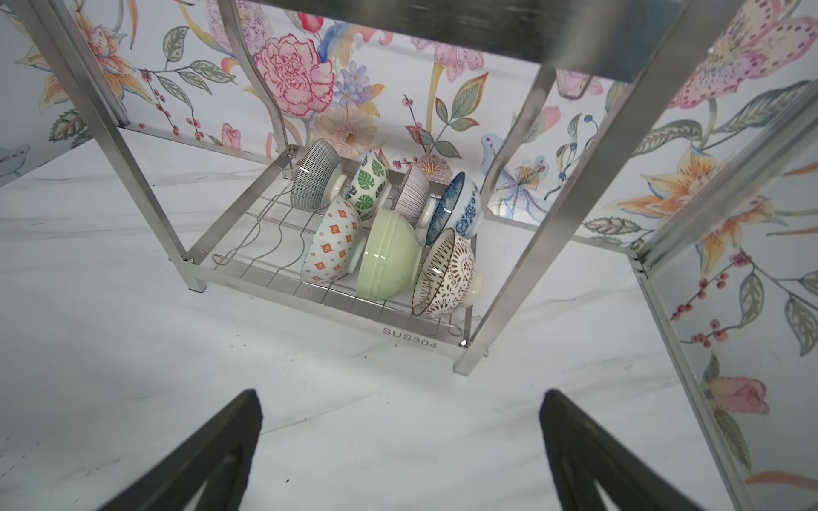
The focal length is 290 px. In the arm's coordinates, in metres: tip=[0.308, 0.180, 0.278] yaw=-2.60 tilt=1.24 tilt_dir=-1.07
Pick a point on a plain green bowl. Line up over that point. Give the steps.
Plain green bowl: pixel (393, 249)
Going straight down, the gripper lands at: (367, 494)
Offset right in the image ≈ 0.012 m
Offset up in the image ≈ 0.187 m
Image right, in the arm's axes = (cos(yaw), sin(yaw)) = (cos(-2.60), sin(-2.60)) = (-0.857, -0.516)
Image up, in the arm's axes = (-sin(yaw), cos(yaw)) = (0.516, -0.857)
Move = offset right * image right + offset up * image up = 0.012 * (-0.857, -0.516) + 0.187 * (0.516, -0.857) = (0.086, -0.166) m
Target = tip + move = (0.308, 0.180) + (0.086, -0.166) = (0.394, 0.014) m
Distance to move = sqrt(0.086^2 + (-0.166)^2) = 0.187 m
Already lined up (within 0.02 m)? 0.187 >= 0.02, so no
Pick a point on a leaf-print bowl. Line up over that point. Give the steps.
Leaf-print bowl: pixel (370, 187)
Going straight down, the gripper lands at: (367, 494)
Offset right in the image ≈ -0.019 m
Offset up in the image ≈ 0.315 m
Image right, in the arm's axes = (cos(yaw), sin(yaw)) = (cos(-2.60), sin(-2.60)) = (-0.857, -0.516)
Image up, in the arm's axes = (-sin(yaw), cos(yaw)) = (0.516, -0.857)
Move = offset right * image right + offset up * image up = -0.019 * (-0.857, -0.516) + 0.315 * (0.516, -0.857) = (0.179, -0.260) m
Target = tip + move = (0.308, 0.180) + (0.179, -0.260) = (0.487, -0.080) m
Distance to move = sqrt(0.179^2 + (-0.260)^2) = 0.316 m
Already lined up (within 0.02 m)? 0.316 >= 0.02, so no
